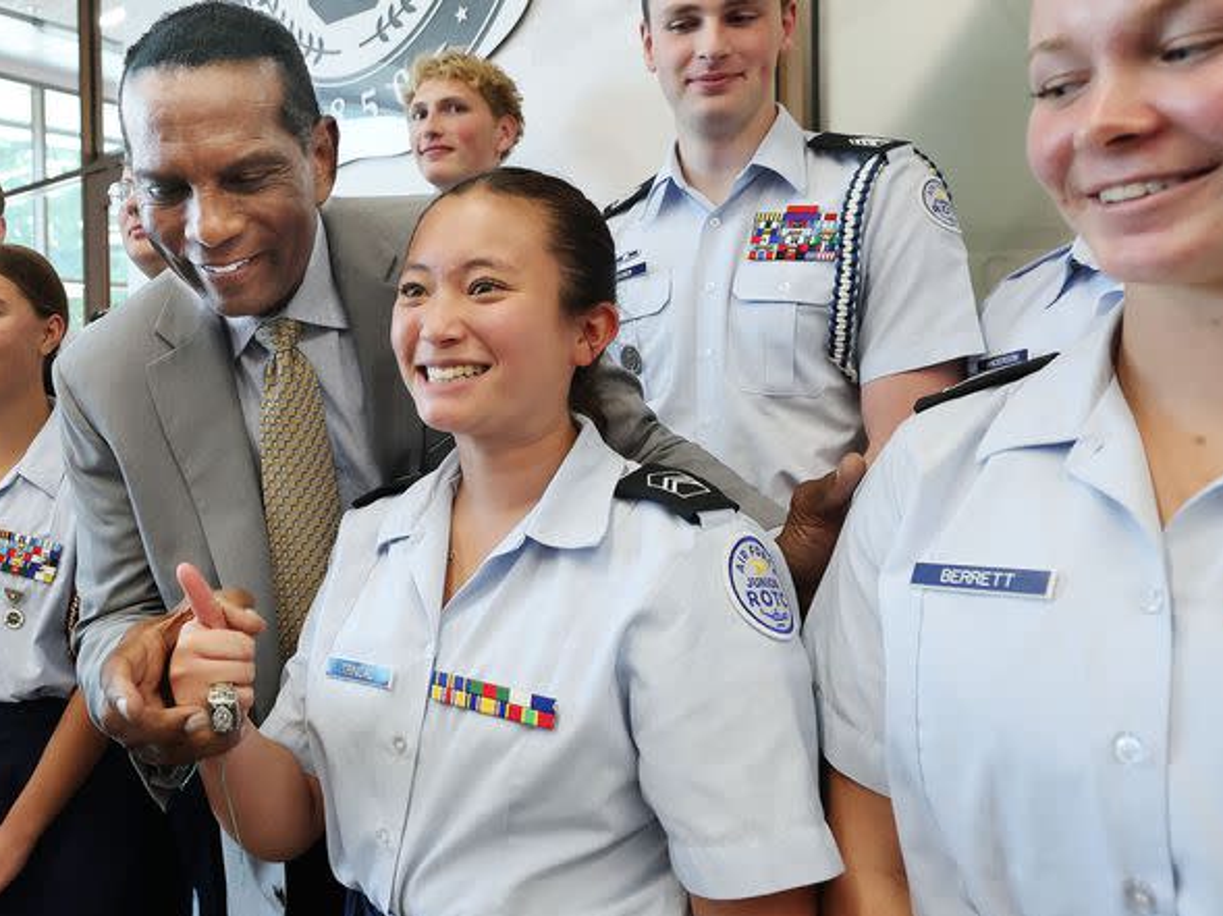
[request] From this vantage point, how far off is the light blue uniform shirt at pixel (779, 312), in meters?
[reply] 1.316 m
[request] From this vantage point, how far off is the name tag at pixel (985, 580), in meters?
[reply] 0.739 m
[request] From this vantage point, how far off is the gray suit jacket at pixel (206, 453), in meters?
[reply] 1.127 m
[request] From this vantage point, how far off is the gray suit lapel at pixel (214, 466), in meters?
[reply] 1.126 m
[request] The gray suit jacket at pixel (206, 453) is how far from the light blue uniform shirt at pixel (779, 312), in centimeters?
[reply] 57.0 cm
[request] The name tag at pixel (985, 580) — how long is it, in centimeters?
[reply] 7.7 cm
